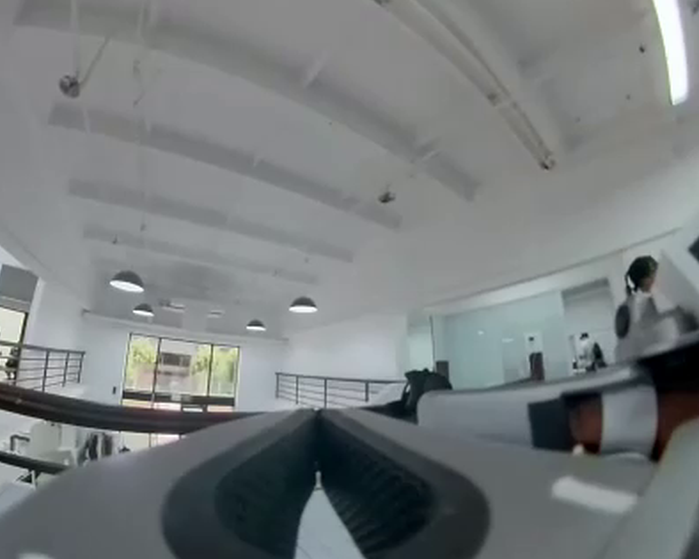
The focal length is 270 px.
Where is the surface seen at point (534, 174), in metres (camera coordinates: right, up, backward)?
(2.595, 1.423, -3.288)

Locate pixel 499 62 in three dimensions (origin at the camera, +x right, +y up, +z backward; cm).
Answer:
(127.3, 173.4, -172.7)

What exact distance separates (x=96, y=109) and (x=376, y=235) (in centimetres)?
459.8

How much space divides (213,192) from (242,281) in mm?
2737

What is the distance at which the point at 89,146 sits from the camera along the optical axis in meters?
2.24

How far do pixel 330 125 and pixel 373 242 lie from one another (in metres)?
2.79

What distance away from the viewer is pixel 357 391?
5.17m

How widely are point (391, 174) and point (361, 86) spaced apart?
142.3cm

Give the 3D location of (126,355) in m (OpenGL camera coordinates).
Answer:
(-5.025, -1.788, -4.762)

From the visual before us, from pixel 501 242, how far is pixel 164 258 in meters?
6.04

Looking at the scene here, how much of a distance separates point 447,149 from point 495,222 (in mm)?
1473

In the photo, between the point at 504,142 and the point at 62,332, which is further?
the point at 62,332

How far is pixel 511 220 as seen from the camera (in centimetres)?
369.8

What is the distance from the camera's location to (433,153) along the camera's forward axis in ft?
9.99

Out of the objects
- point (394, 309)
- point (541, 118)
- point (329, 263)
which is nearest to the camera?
point (541, 118)

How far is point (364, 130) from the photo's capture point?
2601 mm

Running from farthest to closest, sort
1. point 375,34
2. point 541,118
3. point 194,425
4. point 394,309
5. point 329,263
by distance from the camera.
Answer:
point 329,263
point 394,309
point 541,118
point 375,34
point 194,425

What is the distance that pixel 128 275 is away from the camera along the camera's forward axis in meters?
2.95

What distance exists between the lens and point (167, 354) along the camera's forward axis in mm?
5405

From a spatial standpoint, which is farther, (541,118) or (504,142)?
(504,142)

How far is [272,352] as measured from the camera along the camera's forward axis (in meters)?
6.75

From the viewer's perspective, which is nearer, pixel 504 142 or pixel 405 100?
pixel 405 100

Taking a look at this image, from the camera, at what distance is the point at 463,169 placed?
338.9cm
